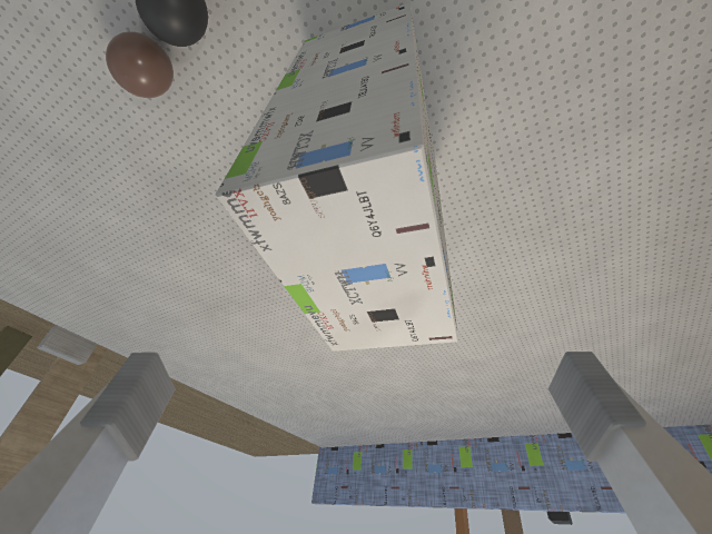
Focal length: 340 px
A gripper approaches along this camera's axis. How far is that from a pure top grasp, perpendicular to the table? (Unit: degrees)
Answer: 49
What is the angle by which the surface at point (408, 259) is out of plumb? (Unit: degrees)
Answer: 90
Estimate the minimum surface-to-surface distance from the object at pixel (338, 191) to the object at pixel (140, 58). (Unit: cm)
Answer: 10.2
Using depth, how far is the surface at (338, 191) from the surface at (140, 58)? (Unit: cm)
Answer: 21.9
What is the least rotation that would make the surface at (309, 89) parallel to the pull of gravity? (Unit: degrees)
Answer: 0
